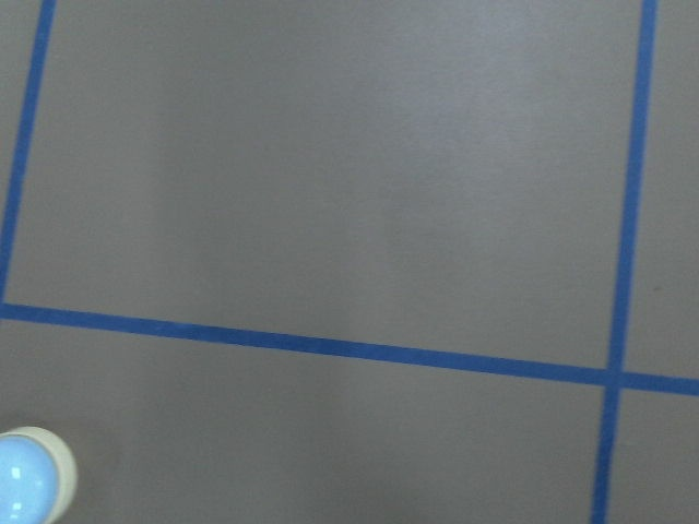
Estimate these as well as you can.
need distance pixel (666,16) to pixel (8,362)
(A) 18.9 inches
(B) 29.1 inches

A

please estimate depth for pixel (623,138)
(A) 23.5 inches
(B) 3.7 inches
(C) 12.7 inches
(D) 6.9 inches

C

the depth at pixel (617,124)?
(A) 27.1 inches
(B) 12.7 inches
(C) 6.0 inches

B

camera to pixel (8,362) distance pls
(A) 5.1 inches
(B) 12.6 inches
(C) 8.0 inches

B

